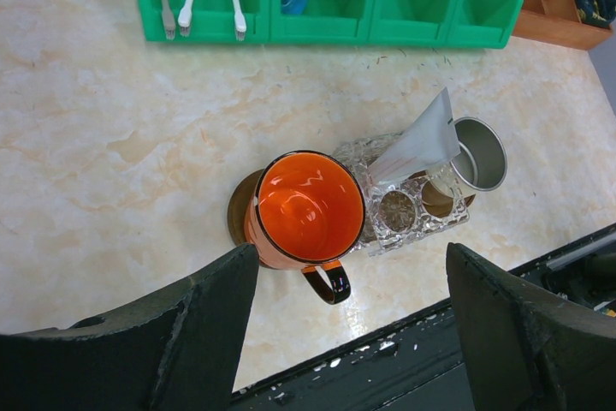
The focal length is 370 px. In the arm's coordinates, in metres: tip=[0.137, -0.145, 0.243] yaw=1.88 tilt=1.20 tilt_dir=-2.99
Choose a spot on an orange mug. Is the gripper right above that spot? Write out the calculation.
Orange mug: pixel (305, 210)
Where the gripper would land: (259, 291)
Offset right in the image ≈ 0.034 m
Offset up in the image ≈ 0.076 m
Image right, in the arm's axes = (cos(yaw), sin(yaw)) = (cos(1.88), sin(1.88)) = (-0.304, 0.953)
Image up, in the arm's axes = (-sin(yaw), cos(yaw)) = (-0.953, -0.304)
Move = offset right · image right + offset up · image up = 0.034 · (-0.304, 0.953) + 0.076 · (-0.953, -0.304) = (-0.083, 0.009) m
Target = tip + move = (0.137, -0.145) + (-0.083, 0.009) = (0.054, -0.136) m
Distance to move = √((-0.083)² + 0.009²) = 0.083 m
Lined up (within 0.02 m)? 0.083 ≥ 0.02, so no
